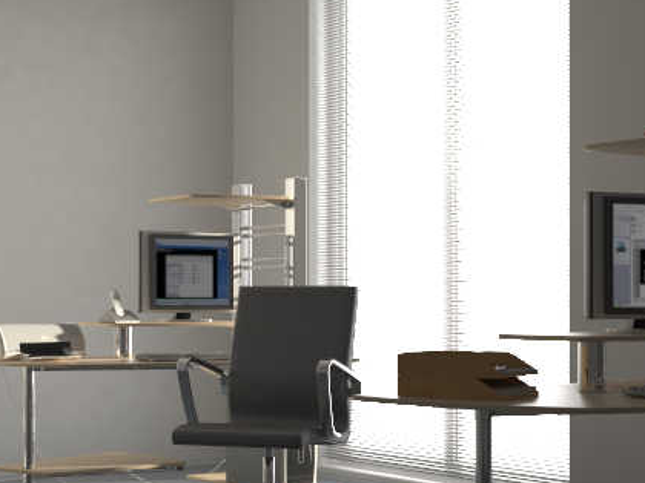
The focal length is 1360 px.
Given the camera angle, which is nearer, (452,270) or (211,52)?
(452,270)

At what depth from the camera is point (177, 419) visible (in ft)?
26.6

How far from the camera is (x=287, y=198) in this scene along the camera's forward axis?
20.8ft

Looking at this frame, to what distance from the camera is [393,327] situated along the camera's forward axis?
721 centimetres

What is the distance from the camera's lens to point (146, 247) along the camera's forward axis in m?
6.22

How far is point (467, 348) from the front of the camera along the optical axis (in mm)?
6742

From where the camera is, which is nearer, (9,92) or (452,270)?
(452,270)

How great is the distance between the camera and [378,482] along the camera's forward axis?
7.15m

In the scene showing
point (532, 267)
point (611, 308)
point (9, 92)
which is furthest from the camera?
point (9, 92)

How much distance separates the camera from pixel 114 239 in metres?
7.90

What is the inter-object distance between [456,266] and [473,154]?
58 centimetres

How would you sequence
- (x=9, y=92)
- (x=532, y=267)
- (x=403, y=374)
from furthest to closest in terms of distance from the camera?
1. (x=9, y=92)
2. (x=532, y=267)
3. (x=403, y=374)

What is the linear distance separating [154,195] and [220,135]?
0.60 metres

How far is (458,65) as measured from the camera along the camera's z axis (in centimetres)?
686

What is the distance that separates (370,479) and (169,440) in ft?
4.71

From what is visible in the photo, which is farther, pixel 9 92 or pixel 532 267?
pixel 9 92

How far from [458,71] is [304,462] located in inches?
88.2

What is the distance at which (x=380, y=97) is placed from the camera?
7340 millimetres

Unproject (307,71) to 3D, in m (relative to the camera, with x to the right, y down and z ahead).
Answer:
(-0.08, -0.97, 7.78)

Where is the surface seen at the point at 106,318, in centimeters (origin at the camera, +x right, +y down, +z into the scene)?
(-97, 35, 610)

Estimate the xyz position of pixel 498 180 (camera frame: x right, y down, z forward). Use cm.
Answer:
(87, -30, 677)

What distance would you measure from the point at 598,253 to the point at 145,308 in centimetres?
275

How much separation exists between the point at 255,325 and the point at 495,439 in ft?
6.40
